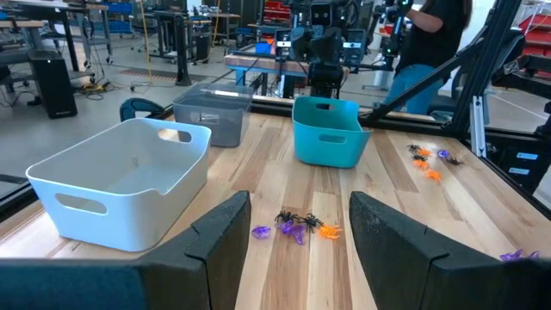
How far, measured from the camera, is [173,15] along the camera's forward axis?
4.109 metres

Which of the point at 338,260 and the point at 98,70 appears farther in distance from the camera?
the point at 98,70

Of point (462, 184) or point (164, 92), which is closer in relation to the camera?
point (462, 184)

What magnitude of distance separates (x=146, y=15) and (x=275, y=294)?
5.622 metres

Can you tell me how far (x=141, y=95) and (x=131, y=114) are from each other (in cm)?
352.1

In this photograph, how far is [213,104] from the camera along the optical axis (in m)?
0.644

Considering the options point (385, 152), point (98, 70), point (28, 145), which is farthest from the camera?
point (98, 70)

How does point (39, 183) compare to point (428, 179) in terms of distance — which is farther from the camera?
point (428, 179)

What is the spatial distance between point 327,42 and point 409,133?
0.358 m

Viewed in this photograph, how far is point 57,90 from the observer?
9.119ft

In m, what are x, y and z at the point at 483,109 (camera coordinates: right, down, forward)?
(0.491, -0.114, 0.658)

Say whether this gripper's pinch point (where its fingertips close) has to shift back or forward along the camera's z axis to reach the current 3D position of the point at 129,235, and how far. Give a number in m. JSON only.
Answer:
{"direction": "forward", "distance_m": 0.181}

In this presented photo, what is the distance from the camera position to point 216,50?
547.1 cm

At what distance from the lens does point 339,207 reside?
40.9 cm

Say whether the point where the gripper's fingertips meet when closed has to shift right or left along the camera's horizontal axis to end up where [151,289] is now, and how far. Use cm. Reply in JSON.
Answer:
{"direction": "left", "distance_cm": 2.7}

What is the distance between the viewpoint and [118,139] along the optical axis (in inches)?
16.03

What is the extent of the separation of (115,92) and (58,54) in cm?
96.4

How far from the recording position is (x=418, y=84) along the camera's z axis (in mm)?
666

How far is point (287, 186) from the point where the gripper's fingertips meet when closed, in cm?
34.0

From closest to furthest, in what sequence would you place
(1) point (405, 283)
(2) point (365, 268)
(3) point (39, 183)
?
(1) point (405, 283)
(2) point (365, 268)
(3) point (39, 183)

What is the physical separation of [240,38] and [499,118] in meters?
3.580

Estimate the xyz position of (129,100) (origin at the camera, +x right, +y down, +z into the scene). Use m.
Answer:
(-0.334, -0.129, 0.625)

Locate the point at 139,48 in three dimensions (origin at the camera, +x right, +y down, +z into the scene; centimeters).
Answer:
(-273.2, -214.9, 545.2)

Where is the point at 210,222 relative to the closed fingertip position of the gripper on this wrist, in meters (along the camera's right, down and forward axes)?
(-0.029, -0.001, -0.033)

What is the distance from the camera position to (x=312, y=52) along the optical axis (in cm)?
54.2

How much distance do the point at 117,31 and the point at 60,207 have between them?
5.926 m

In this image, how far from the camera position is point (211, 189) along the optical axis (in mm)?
423
